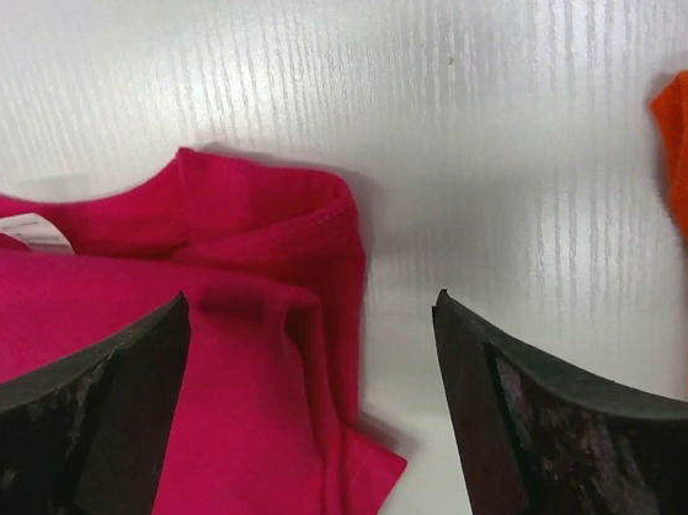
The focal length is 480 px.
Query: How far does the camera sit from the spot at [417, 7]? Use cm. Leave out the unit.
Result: 14.4
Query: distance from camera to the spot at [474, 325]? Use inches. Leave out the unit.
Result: 4.7
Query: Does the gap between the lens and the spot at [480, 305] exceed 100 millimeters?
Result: Yes.
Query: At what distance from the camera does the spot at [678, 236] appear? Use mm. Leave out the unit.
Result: 151
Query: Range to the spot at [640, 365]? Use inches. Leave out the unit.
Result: 6.6
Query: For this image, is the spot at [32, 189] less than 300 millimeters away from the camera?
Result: Yes.
